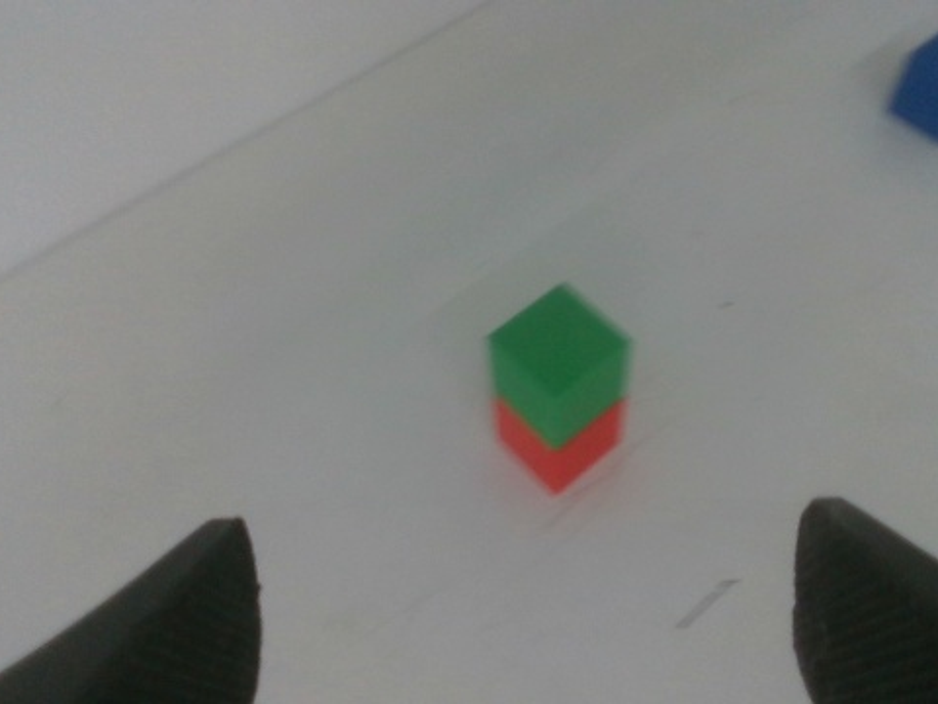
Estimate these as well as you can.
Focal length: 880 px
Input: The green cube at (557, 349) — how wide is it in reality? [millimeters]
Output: 68 mm
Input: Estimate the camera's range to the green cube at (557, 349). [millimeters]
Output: 422 mm
